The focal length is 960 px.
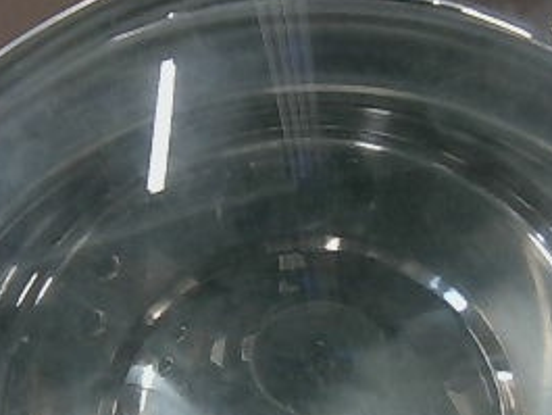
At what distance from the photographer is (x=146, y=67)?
208mm

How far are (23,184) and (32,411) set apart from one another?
0.212 ft

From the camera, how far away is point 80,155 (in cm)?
21.9

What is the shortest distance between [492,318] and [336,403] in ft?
0.17

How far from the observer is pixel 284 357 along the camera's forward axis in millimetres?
271

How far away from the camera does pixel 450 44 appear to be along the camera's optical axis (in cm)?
20.7

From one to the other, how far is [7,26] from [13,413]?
147 millimetres

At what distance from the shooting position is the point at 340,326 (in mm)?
271

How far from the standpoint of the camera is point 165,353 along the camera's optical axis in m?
0.27

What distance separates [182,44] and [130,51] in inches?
0.42

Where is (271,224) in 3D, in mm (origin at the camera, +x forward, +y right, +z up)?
(259, -1, -5)

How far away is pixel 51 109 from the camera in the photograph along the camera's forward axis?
206mm

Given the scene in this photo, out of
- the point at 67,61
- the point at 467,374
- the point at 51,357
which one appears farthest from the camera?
the point at 467,374

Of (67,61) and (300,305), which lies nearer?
(67,61)

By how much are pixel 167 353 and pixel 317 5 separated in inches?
4.36

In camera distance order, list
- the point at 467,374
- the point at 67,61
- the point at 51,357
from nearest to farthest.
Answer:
1. the point at 67,61
2. the point at 51,357
3. the point at 467,374

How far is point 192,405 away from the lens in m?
0.27

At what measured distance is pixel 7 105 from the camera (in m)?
0.20

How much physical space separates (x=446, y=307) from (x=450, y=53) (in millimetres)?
85

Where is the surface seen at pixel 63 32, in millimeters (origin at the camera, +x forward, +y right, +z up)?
(195, -41, 34)

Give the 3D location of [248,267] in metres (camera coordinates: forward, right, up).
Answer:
(0.265, -0.007, -0.017)

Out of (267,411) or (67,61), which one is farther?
(267,411)
